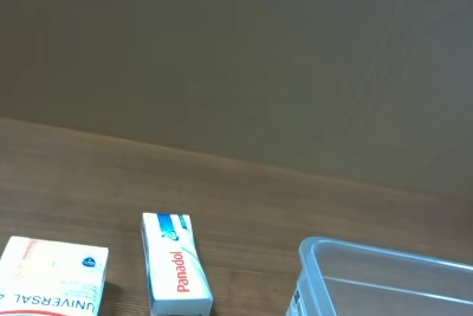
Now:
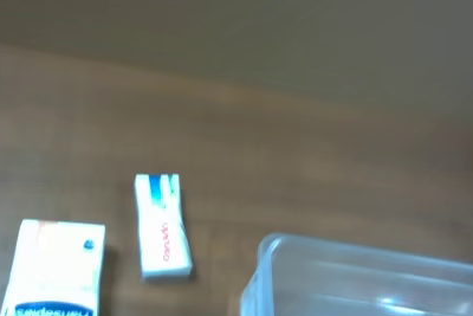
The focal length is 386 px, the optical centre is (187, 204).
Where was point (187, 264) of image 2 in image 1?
[207, 296]
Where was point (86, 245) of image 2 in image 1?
[86, 263]
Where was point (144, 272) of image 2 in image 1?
[155, 304]
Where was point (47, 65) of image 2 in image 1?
[52, 134]
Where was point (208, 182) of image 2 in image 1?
[220, 230]
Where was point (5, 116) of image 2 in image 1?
[4, 167]
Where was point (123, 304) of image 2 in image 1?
out of view
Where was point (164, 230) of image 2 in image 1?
[177, 260]
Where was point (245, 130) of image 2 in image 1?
[252, 191]
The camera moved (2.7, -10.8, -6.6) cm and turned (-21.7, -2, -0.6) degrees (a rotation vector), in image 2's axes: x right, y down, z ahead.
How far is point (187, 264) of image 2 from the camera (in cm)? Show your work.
In image 1: (207, 296)
Lens distortion: small
Without the rotation = (207, 296) rotated by (21.7, 2, 0.6) degrees = (220, 148)
Parallax in y = 148 - 264 = -116 px
Pixels from centre = 148 - 204 = -56 px
Depth = (focal length * move down - pixels from centre * move ahead) / parallax = (386 * (-10.8) - (-56) * (-6.6)) / (-116) = (-4168.8 - 369.6) / (-116) = -4538.4 / (-116) = 39.1 cm
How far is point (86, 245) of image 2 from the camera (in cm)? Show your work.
In image 1: (86, 263)
Lens distortion: small
Without the rotation = (86, 263) rotated by (21.7, 2, 0.6) degrees = (99, 114)
Parallax in y = 114 - 245 = -131 px
Pixels from centre = 114 - 204 = -90 px
Depth = (focal length * move down - pixels from centre * move ahead) / parallax = (386 * (-10.8) - (-90) * (-6.6)) / (-131) = (-4168.8 - 594) / (-131) = -4762.8 / (-131) = 36.4 cm
